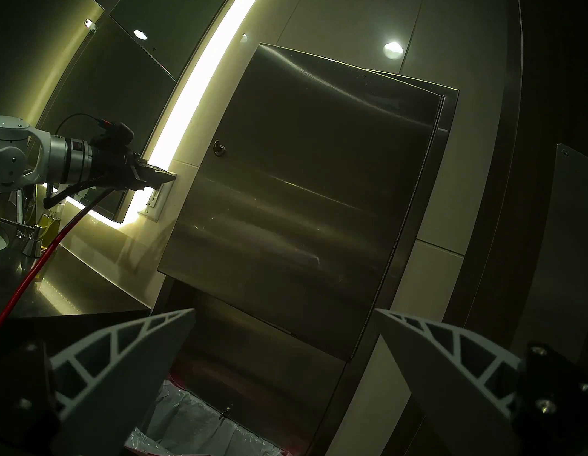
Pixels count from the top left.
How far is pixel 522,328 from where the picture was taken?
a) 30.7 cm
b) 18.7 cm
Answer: b) 18.7 cm
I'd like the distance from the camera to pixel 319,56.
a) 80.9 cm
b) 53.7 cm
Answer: b) 53.7 cm
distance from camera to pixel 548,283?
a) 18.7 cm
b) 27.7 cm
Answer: a) 18.7 cm
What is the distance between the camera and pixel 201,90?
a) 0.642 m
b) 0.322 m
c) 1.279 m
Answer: a) 0.642 m
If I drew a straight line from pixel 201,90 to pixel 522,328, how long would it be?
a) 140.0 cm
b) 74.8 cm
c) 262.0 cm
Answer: b) 74.8 cm
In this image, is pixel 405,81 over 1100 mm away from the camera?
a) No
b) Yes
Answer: a) No
